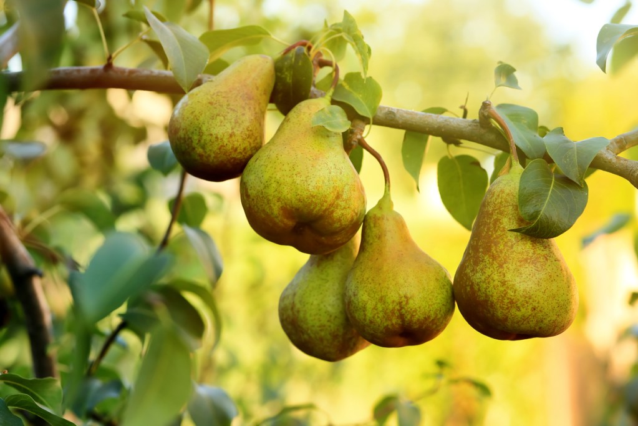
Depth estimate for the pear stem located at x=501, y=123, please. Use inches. 22.6
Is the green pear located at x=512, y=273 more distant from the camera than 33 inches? no
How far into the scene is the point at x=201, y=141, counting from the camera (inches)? 22.1
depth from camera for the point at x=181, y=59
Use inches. 21.7
